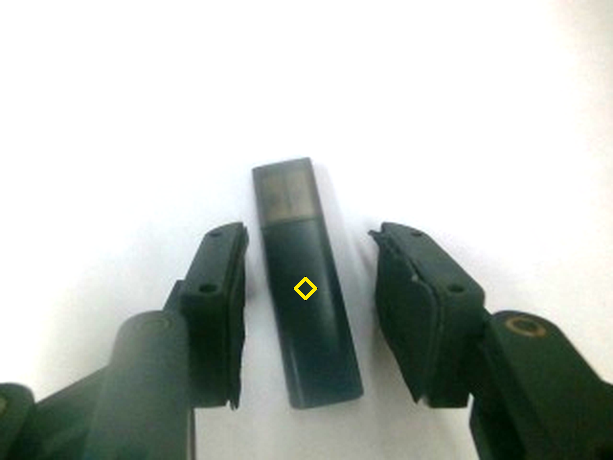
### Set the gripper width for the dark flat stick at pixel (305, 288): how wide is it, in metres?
0.017

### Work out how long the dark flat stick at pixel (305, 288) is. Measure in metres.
0.061

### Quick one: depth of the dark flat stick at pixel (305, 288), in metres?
0.104

